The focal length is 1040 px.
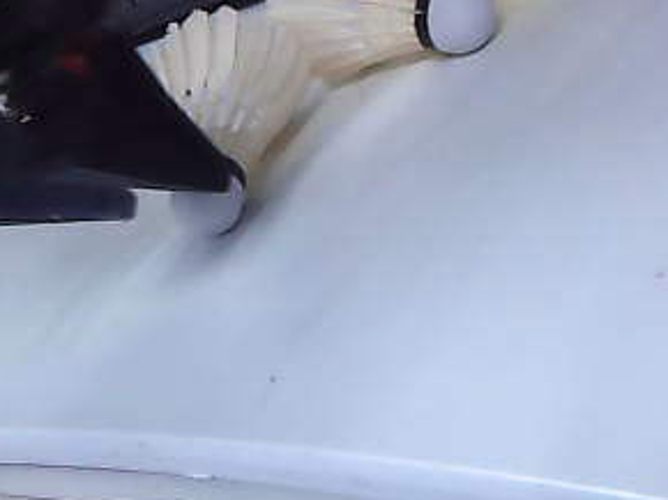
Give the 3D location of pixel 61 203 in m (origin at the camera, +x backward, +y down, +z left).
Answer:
(-0.335, -0.014, 0.086)

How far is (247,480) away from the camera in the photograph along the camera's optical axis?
0.281m

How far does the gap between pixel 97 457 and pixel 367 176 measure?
130 mm

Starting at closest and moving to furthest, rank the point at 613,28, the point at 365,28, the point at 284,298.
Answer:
1. the point at 284,298
2. the point at 613,28
3. the point at 365,28

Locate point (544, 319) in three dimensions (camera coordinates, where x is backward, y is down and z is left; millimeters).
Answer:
(-253, 17, -51)

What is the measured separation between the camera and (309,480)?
263mm

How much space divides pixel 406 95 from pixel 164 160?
0.358 feet

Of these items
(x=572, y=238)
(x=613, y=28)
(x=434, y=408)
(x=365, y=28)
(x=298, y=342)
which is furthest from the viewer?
(x=365, y=28)

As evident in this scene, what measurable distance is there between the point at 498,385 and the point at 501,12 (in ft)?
0.709

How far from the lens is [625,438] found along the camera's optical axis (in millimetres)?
210

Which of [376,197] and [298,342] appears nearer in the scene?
[298,342]

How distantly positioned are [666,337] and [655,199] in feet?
0.178

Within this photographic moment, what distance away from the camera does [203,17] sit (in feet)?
1.334

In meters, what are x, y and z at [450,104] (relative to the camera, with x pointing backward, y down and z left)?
(-0.376, -0.051, -0.041)

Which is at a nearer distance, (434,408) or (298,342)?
(434,408)

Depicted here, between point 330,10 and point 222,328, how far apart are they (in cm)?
14.2

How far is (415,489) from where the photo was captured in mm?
238

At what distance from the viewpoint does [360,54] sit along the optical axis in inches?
16.52

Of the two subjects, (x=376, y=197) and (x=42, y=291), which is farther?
(x=42, y=291)

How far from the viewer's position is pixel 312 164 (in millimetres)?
395

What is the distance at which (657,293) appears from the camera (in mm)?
240

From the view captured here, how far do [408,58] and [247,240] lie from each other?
0.110 metres

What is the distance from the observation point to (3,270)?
0.473 m
